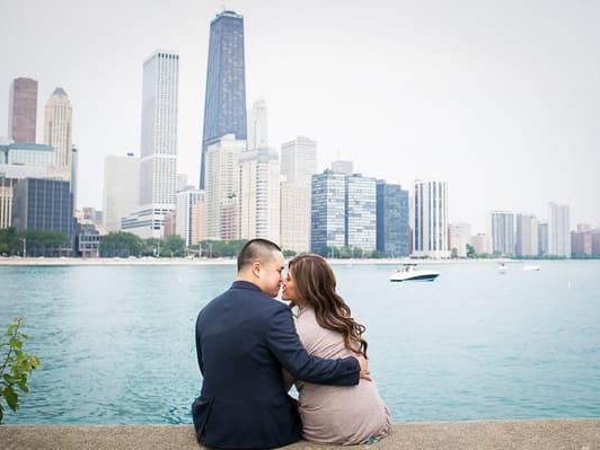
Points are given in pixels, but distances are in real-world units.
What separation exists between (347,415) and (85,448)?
156 cm

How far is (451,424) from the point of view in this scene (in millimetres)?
4017

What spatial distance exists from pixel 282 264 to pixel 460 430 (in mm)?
1606

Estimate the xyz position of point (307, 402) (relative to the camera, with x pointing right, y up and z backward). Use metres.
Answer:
(0.04, -1.06, -3.64)

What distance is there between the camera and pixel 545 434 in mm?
3821

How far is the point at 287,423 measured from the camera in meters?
3.57

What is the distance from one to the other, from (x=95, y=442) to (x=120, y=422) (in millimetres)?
8108

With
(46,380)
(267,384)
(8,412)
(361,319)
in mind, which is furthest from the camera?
(361,319)

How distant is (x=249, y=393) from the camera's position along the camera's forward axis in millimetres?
3432

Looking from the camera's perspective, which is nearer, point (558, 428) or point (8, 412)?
point (558, 428)

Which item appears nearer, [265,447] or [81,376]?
[265,447]

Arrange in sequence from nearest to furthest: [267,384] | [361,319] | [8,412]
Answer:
1. [267,384]
2. [8,412]
3. [361,319]

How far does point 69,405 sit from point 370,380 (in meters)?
10.4

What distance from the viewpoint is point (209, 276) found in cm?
7954

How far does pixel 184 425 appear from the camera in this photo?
13.3ft

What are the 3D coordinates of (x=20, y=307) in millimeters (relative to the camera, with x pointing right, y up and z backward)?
(-15380, -4548, -33332)

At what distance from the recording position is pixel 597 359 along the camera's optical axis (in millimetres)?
20898

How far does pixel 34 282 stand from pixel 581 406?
53.7 meters

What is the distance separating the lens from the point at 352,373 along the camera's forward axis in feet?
11.5

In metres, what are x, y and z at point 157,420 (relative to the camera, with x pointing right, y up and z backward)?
(-2.69, -3.68, -11.44)

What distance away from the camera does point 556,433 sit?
384cm

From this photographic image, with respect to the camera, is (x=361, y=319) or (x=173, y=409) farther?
(x=361, y=319)

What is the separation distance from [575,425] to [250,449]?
2142mm
